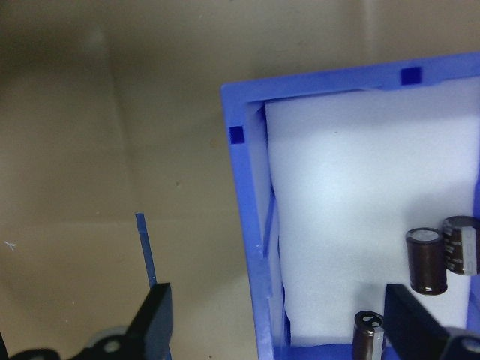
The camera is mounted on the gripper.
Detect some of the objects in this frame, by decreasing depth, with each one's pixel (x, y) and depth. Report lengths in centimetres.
blue tape strip: [141, 225], 37.2 cm
brown cylindrical capacitor: [369, 337], 30.7 cm
white foam sheet: [352, 172], 30.4 cm
brown cylindrical capacitor: [425, 246], 28.1 cm
brown cylindrical capacitor: [461, 234], 27.4 cm
blue plastic bin: [243, 102], 19.0 cm

